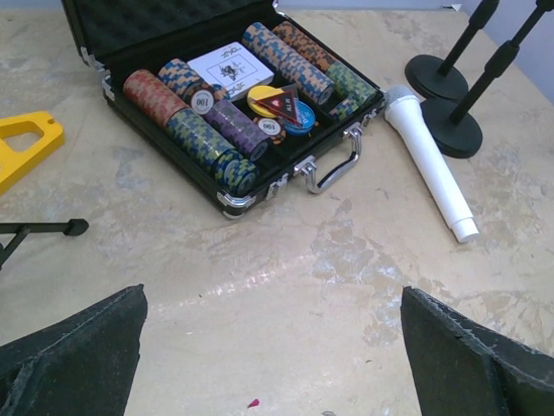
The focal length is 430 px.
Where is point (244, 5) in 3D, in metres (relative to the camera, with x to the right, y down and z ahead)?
(-0.043, -0.274, 0.600)

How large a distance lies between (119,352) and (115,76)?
1.341 feet

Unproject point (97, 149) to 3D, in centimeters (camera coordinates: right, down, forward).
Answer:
(-18.4, -5.9, 45.4)

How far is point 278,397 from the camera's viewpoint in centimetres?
35.9

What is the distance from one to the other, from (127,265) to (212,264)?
2.98 inches

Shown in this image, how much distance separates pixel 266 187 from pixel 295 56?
21.5 cm

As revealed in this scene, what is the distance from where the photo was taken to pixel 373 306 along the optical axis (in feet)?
1.422

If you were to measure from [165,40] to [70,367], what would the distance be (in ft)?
1.609

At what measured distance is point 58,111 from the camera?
1.539 feet

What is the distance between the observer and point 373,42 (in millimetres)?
724

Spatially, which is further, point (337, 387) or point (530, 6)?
point (530, 6)

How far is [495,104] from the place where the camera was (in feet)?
2.370

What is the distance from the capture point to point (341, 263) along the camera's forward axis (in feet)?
1.488

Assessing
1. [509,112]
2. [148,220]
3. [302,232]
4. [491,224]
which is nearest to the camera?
[148,220]

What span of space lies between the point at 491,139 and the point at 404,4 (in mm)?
355

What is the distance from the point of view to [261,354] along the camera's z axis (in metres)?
0.376

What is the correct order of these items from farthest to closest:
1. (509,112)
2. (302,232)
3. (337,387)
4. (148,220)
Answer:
(509,112) → (302,232) → (148,220) → (337,387)

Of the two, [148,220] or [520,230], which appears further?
[520,230]

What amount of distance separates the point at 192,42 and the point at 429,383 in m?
0.517

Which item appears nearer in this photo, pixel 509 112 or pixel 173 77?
pixel 173 77

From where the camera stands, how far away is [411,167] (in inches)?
22.47

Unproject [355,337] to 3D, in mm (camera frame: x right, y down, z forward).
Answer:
(76, 124, 408)

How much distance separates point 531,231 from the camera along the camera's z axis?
56.1 centimetres
